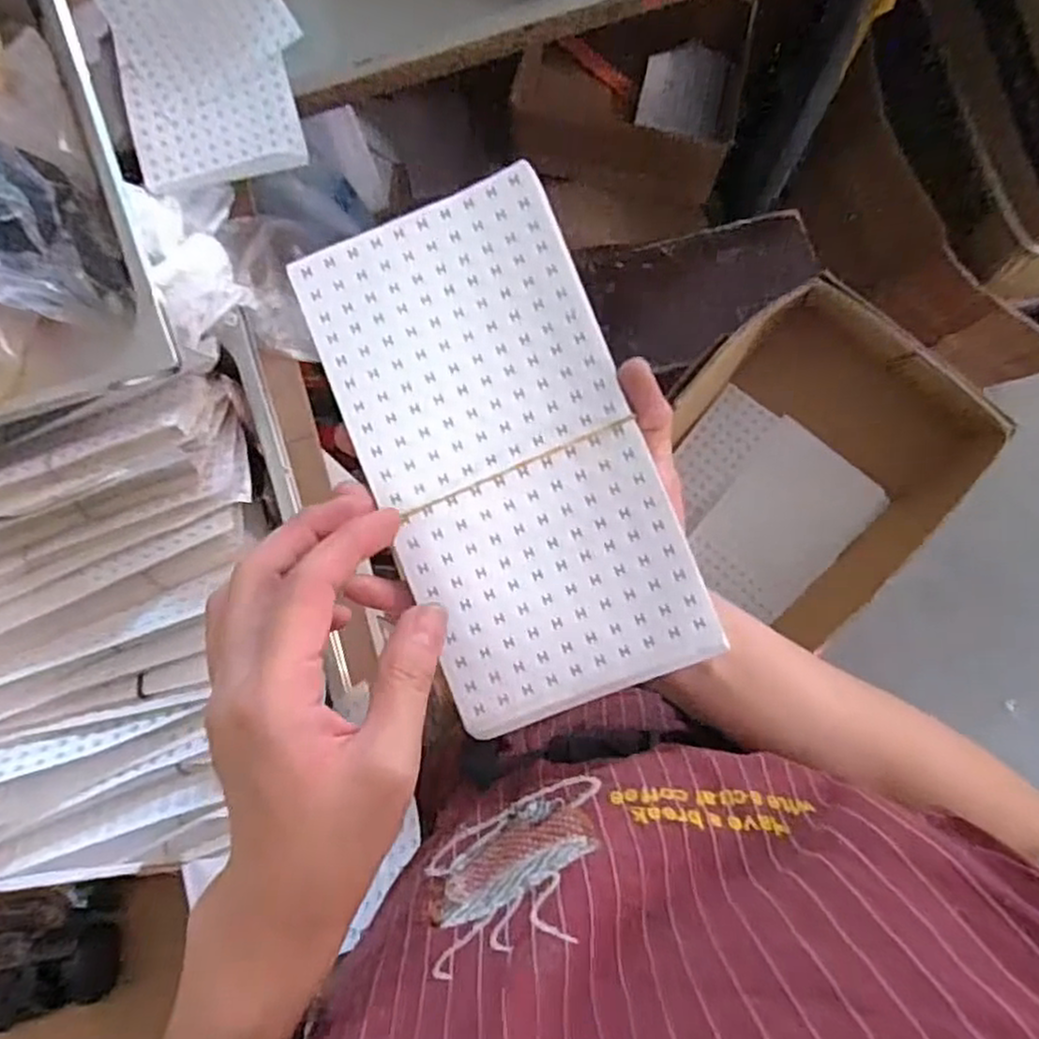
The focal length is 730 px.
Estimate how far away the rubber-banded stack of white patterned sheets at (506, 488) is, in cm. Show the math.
Endpoints: (407, 214), (601, 698)
Real span ~ 24.3 cm
Span in the image = sqrt((601 - 407)**2 + (698 - 214)**2) = 521 px
Depth = focal length * real span / span in the image = 730 * 24.3 / 521 = 34.0 cm
